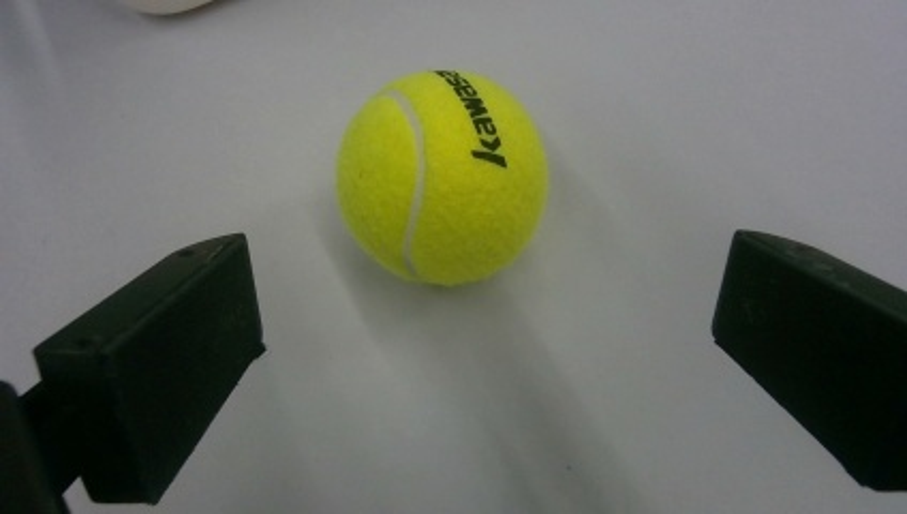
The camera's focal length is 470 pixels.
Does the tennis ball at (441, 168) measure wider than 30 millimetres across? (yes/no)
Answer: Yes.
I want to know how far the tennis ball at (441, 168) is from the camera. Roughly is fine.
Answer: The camera is 5 inches from the tennis ball at (441, 168).
